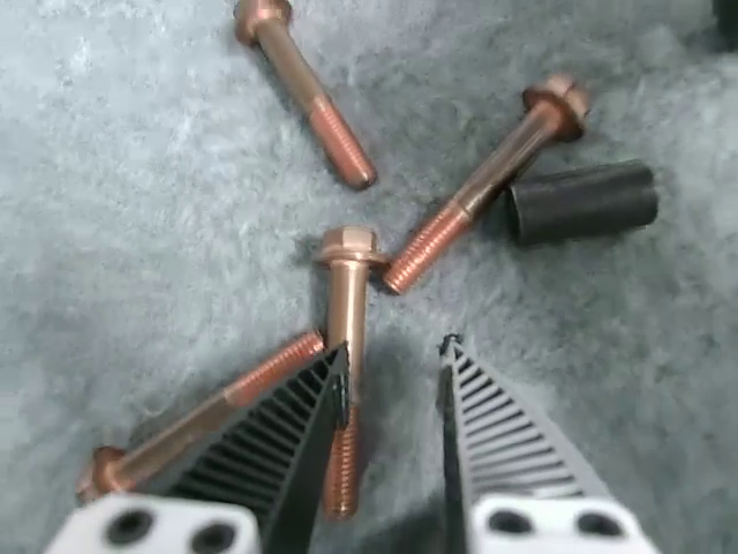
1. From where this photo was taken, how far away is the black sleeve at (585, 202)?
From the lens, the black sleeve at (585, 202) is about 13.3 centimeters away.
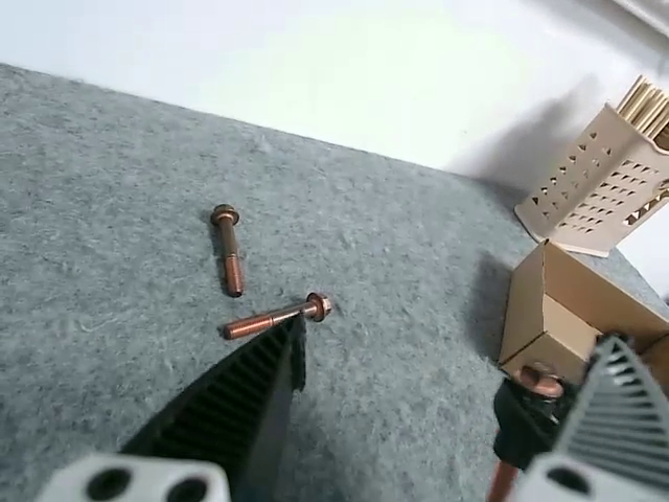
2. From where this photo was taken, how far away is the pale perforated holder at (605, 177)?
From the lens, the pale perforated holder at (605, 177) is about 50.6 centimeters away.
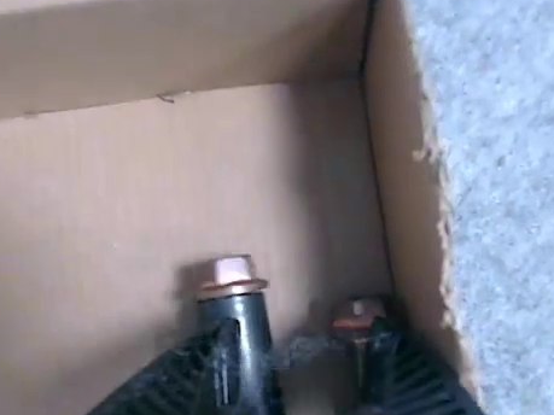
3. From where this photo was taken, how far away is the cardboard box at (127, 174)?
From the lens, the cardboard box at (127, 174) is about 15.9 centimeters away.
